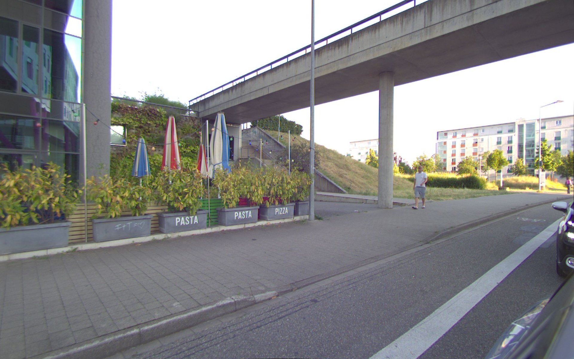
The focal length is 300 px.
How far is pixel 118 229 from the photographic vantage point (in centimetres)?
570

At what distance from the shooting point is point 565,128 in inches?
3086

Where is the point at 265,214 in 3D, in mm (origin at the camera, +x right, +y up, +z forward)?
(-510, -1030, 8298)

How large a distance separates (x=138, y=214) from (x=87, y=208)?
3.06 ft

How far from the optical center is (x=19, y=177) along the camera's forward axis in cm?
483

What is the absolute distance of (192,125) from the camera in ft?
69.6

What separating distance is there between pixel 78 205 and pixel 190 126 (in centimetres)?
1603

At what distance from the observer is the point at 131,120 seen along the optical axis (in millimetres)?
18408

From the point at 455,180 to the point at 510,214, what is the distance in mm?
24624

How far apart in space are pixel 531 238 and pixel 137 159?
16021mm

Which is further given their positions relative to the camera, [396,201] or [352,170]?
[352,170]

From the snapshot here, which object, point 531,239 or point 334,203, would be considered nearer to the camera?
point 531,239

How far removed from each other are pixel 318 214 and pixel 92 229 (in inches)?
249

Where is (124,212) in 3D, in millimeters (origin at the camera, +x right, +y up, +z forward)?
(-3328, -742, 6220)

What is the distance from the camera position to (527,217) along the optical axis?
10492 mm

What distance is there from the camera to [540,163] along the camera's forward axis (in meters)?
34.9

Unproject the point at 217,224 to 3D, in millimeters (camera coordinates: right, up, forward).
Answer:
(-1651, -1170, 7428)

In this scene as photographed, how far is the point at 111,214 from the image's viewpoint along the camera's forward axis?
18.5ft

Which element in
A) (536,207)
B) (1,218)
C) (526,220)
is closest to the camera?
(1,218)

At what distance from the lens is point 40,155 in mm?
11681

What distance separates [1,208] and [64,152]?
8843 mm

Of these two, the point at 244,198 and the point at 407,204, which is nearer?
the point at 244,198

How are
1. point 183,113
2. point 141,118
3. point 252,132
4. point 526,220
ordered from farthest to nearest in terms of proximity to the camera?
1. point 252,132
2. point 183,113
3. point 141,118
4. point 526,220
